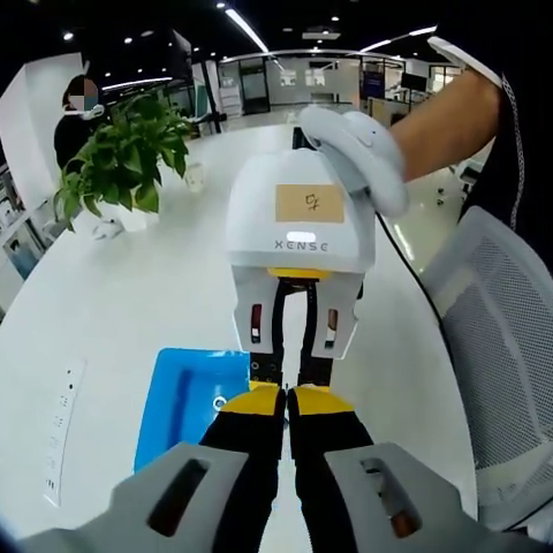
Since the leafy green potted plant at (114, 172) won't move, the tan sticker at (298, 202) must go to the left in the image to meet it.
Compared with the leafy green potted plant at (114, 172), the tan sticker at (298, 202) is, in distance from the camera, closer.
